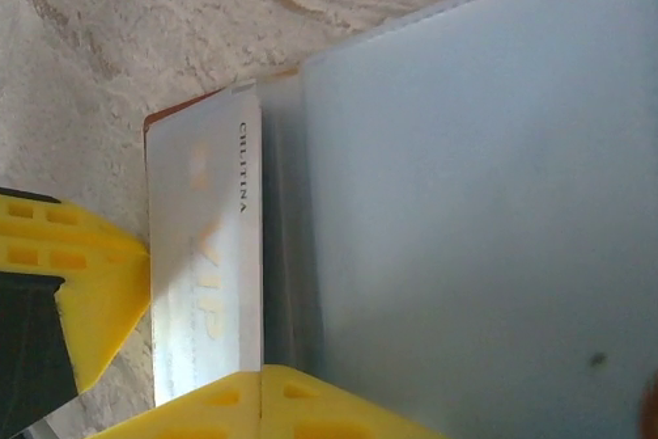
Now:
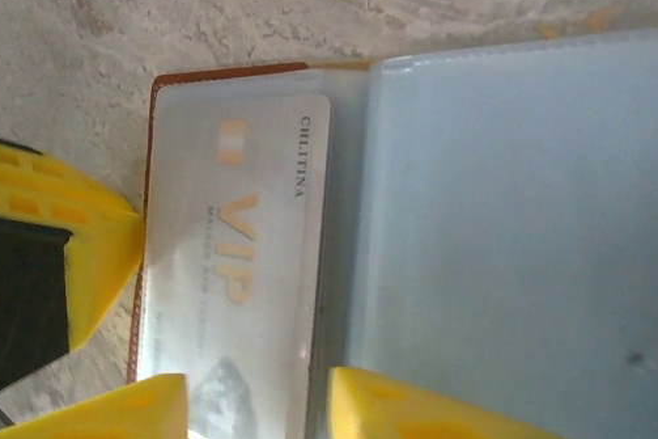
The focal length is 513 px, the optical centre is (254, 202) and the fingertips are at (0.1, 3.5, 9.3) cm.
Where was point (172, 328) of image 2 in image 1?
[176, 368]
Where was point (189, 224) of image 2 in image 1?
[177, 258]
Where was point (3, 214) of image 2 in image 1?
out of view
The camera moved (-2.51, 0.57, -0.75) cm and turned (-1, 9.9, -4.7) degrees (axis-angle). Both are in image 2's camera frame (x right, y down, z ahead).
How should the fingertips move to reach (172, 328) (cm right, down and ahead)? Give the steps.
In image 1: (176, 368)
Lens distortion: small
Without the rotation = (176, 368) rotated by (1, -9.9, 4.7) degrees = (69, 354)
Disparity in x = 69 - 172 = -103 px
Pixels from centre = 69 - 254 = -185 px
Depth = (focal length × move right - pixels from centre × move ahead) / disparity = (513 × (-2.51) - (-185) × (-0.75)) / (-103) = (-1287.63 - 138.75) / (-103) = -1426.38 / (-103) = 13.8 cm
Right of the camera = (x - centre x) × depth / focal length = (172 - 254) × 13.8 / 513 = -2.2 cm
Down from the camera = (y - centre y) × depth / focal length = (328 - 202) × 13.8 / 513 = 3.4 cm
From the fingertips = (right, down, depth) - fingertips = (-2.2, 3.4, 13.8) - (0.1, 3.5, 9.3) = (-2.3, -0.1, 4.5) cm
If I closed now, would that point be between the fingertips? no
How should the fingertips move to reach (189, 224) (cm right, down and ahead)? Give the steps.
In image 1: (177, 258)
Lens distortion: small
Without the rotation = (177, 258) rotated by (1, -9.9, 4.7) degrees = (79, 241)
Disparity in x = 79 - 189 = -110 px
Pixels from centre = 79 - 254 = -175 px
Depth = (focal length × move right - pixels from centre × move ahead) / disparity = (513 × (-2.51) - (-175) × (-0.75)) / (-110) = (-1287.63 - 131.25) / (-110) = -1418.88 / (-110) = 12.9 cm
Right of the camera = (x - centre x) × depth / focal length = (189 - 254) × 12.9 / 513 = -1.6 cm
Down from the camera = (y - centre y) × depth / focal length = (224 - 202) × 12.9 / 513 = 0.6 cm
From the fingertips = (right, down, depth) - fingertips = (-1.6, 0.6, 12.9) - (0.1, 3.5, 9.3) = (-1.7, -2.9, 3.6) cm
If I closed now, would that point be between the fingertips? no
